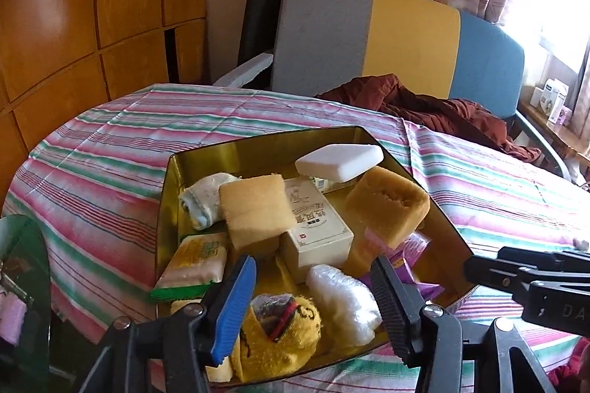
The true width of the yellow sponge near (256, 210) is 0.06 m.
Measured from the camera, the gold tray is 0.35 m away.
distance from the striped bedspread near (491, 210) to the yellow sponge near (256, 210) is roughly 0.36 m
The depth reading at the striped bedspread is 0.34 m.
